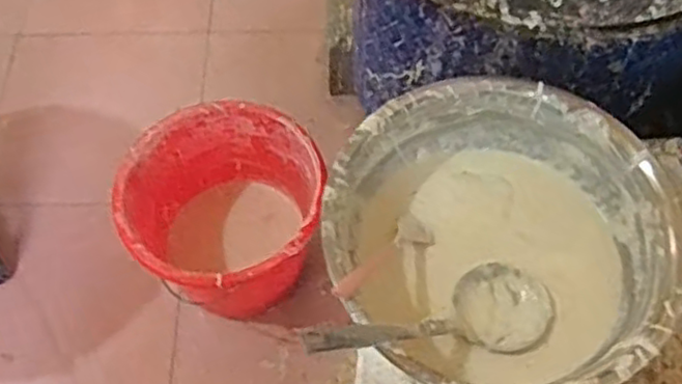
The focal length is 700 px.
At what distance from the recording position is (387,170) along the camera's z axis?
0.918 metres

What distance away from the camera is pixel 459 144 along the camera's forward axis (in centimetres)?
92.8

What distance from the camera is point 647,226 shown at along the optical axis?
2.659 feet

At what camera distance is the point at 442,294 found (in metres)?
0.903

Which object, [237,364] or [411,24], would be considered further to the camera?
[237,364]

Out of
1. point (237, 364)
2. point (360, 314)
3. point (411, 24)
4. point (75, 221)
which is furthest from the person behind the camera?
point (75, 221)

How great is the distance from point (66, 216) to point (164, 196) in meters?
0.288

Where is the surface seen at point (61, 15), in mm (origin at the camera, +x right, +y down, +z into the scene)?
(-751, -475, 1878)

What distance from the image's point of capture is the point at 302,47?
1.774 metres

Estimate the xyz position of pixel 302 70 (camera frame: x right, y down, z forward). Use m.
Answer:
(-0.098, -0.307, 1.776)

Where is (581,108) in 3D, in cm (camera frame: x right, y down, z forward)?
(28.6, -9.9, 84.8)

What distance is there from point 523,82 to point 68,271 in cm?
106.3

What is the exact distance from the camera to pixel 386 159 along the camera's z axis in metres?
0.907

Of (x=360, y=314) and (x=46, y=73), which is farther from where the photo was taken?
(x=46, y=73)

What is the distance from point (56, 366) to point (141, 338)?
0.570 ft

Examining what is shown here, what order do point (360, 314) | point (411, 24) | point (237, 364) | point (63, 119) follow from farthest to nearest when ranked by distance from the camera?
point (63, 119), point (237, 364), point (411, 24), point (360, 314)

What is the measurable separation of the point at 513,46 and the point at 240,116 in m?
0.569

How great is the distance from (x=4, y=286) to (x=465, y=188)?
103.7 centimetres

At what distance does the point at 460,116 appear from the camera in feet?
2.943

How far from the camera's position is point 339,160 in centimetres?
81.5

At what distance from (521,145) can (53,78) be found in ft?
4.209

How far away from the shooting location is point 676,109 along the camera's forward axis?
3.853 feet
